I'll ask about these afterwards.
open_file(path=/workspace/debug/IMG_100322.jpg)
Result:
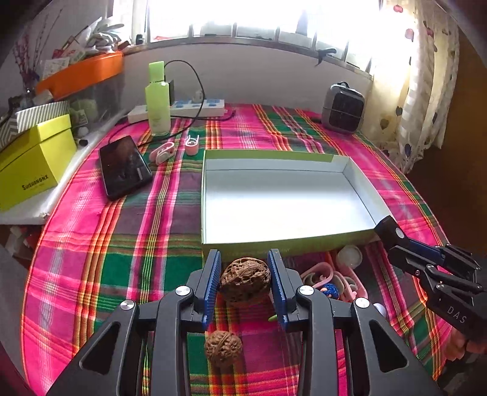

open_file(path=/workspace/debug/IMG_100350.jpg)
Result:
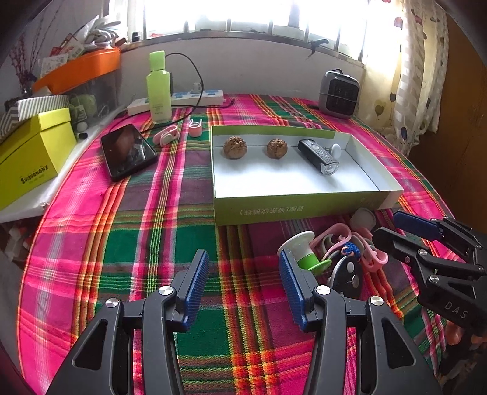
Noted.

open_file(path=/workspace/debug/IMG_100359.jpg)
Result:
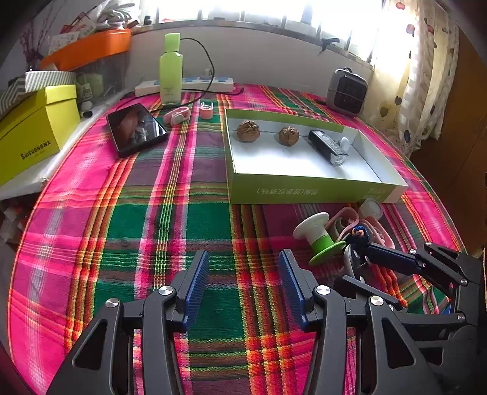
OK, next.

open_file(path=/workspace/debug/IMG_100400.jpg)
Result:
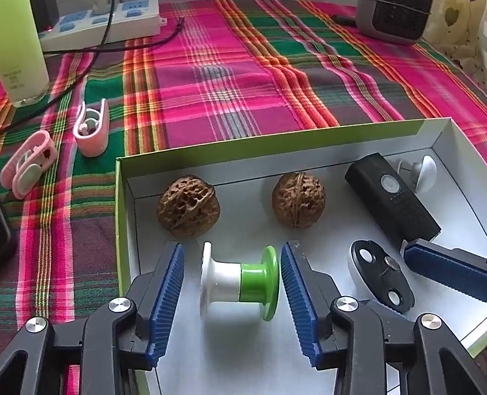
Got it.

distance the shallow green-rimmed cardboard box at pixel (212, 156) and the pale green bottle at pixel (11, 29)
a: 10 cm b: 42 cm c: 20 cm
c

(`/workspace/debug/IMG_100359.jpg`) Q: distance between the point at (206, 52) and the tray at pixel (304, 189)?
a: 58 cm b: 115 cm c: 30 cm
a

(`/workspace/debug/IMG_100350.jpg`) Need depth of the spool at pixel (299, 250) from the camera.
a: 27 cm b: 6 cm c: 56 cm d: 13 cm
d

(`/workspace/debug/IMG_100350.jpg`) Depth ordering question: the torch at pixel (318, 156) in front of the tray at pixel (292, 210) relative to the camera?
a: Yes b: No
b

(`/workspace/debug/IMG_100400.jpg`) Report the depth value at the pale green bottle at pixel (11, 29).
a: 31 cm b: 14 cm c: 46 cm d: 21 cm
b

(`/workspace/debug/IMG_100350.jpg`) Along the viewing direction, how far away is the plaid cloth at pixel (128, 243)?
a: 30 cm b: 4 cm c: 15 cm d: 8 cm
c

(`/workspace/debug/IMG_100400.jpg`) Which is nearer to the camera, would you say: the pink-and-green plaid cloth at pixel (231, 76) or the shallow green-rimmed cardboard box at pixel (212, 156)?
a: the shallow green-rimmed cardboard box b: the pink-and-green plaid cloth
a

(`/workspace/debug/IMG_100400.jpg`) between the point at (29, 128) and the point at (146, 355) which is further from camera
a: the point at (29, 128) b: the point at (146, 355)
a

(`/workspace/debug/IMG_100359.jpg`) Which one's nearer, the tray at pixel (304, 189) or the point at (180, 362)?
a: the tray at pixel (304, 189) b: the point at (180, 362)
b

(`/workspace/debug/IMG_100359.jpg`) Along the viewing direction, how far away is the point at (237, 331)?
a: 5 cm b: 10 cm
b

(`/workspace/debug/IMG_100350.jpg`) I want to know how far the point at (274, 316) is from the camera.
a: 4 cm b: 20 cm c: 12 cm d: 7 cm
c

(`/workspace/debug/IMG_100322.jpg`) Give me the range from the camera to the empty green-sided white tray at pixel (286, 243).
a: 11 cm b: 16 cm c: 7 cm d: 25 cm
b

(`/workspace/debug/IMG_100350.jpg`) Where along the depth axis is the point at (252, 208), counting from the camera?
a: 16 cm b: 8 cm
a

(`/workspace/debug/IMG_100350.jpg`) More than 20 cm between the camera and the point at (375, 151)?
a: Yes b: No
a

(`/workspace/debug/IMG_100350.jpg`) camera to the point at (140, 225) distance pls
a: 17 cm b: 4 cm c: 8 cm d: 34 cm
a

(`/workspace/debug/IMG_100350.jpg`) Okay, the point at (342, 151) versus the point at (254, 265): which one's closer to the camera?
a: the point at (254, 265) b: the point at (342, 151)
a

